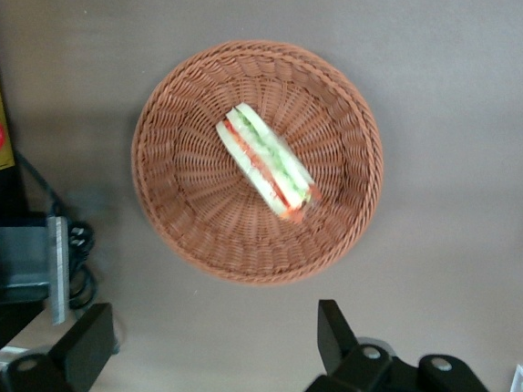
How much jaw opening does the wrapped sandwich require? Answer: 52 mm
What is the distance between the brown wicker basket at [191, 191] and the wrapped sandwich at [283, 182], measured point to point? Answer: 169 mm
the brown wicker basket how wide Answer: 289 mm
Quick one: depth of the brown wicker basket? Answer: 468 mm
